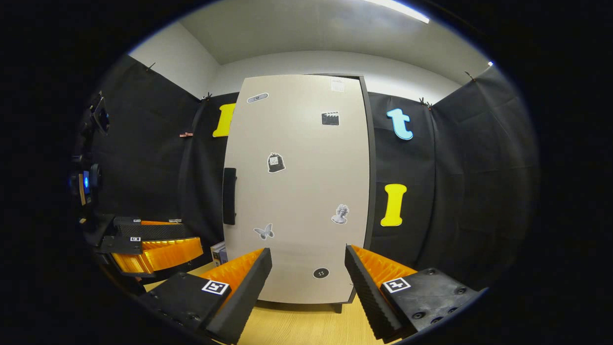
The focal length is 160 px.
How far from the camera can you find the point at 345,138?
363mm

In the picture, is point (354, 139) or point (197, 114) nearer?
point (354, 139)

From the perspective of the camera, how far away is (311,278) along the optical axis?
1.100 feet

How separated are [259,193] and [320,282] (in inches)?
12.70

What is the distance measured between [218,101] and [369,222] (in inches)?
54.60

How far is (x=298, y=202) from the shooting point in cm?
36.1

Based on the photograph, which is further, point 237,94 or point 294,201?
point 237,94

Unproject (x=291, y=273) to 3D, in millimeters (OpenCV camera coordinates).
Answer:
(-39, 305, 340)

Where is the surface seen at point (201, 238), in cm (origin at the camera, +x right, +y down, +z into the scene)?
(-77.9, 54.3, 88.5)

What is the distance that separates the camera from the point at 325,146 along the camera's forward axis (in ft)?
1.213

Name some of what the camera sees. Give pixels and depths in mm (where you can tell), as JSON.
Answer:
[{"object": "pale wall", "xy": [304, 64], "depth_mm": 1212}, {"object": "light wooden bench", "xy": [304, 326]}]

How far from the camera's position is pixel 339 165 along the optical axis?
35.8 cm

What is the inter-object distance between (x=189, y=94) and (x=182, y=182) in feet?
2.802

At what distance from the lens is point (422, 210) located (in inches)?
33.06

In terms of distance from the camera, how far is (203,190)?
939 millimetres

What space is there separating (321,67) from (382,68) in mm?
675

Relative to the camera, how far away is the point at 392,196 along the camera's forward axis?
0.880 meters

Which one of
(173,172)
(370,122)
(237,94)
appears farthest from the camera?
(237,94)
